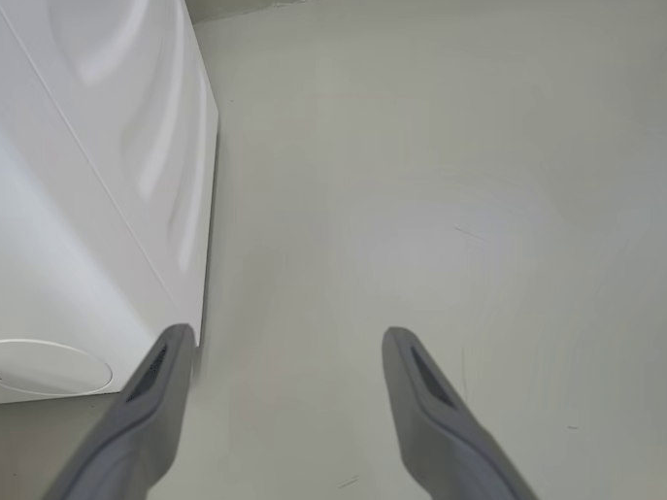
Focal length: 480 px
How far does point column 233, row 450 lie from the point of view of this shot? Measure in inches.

Depth: 14.7 inches.

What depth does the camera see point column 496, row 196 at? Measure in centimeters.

51.3 centimeters, roughly.

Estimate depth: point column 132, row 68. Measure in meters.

Roughly 0.339 meters.

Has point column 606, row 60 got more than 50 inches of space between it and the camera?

No

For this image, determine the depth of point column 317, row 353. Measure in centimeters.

Depth: 41.9 centimeters.

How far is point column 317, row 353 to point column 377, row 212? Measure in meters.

Close to 0.175 meters.

